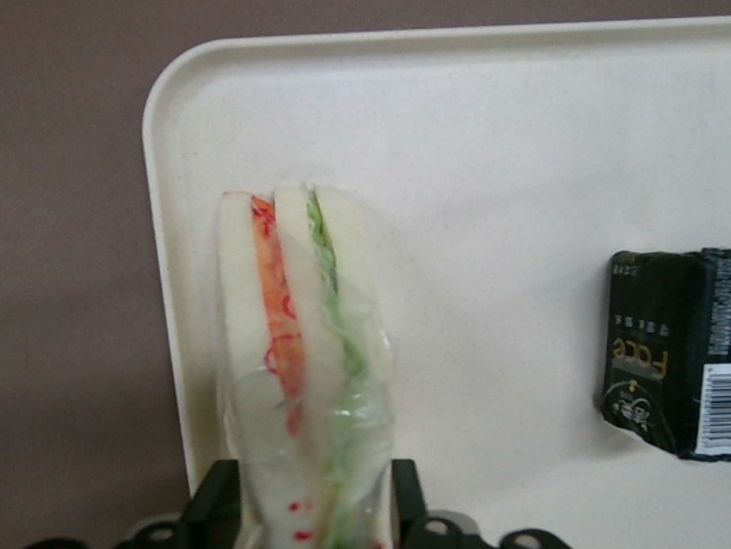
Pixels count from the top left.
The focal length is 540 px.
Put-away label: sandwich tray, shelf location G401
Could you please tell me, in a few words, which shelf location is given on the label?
Shelf location G401
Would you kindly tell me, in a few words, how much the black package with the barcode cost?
Can't tell from the photo.
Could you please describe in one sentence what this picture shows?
A wrapped sandwich lies between the black jaws of a gripper over a white tray, with a black package bearing a barcode on the right.
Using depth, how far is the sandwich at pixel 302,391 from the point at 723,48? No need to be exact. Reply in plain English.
Somewhere around 23 centimetres.
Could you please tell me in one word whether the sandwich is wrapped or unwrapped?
Wrapped
